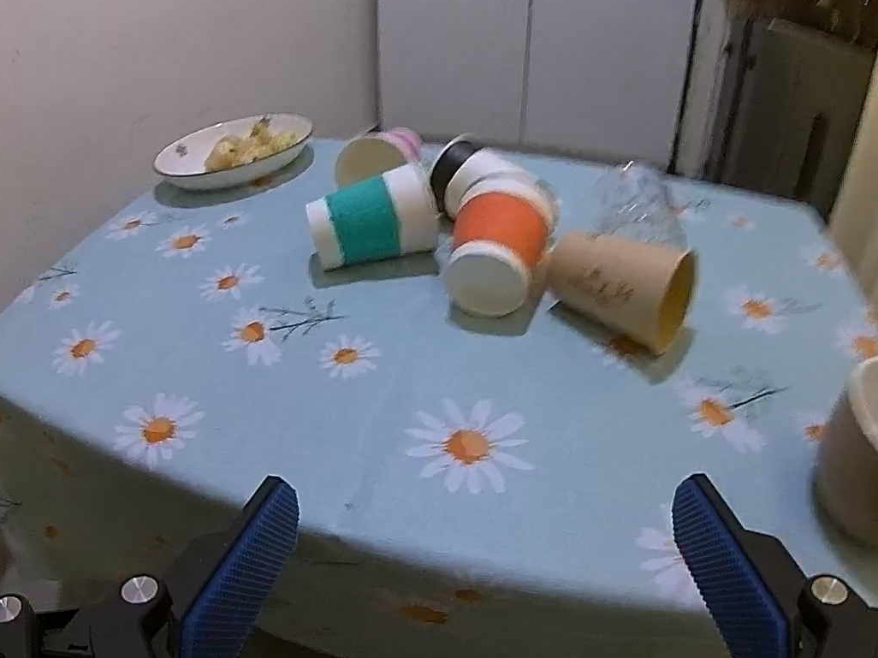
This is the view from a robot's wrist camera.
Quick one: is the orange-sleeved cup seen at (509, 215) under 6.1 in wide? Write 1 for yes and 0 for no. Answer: 1
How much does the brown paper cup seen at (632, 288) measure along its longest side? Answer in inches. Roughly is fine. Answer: Roughly 4 in.
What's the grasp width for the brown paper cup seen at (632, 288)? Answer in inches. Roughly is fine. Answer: Roughly 2 in.
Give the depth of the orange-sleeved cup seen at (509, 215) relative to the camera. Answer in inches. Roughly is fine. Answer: Roughly 14 in.
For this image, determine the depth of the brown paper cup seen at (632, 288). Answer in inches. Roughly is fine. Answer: Roughly 12 in.
